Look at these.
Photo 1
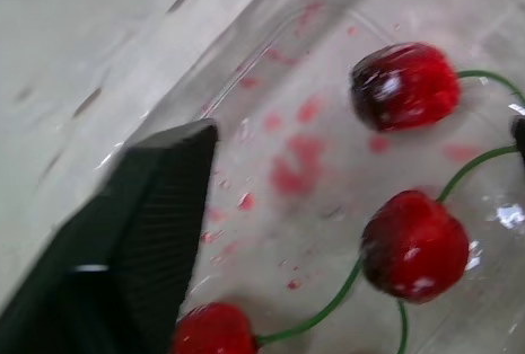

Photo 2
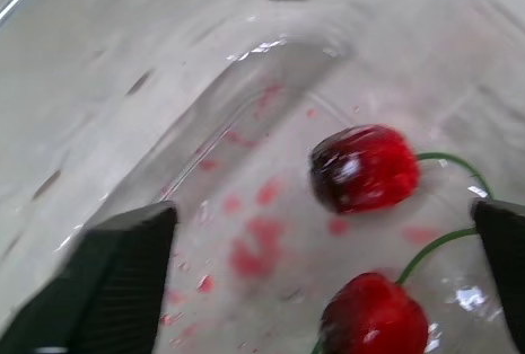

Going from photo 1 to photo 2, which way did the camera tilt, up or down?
up
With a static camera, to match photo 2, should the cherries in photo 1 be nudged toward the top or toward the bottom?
toward the bottom
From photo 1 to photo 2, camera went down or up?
up
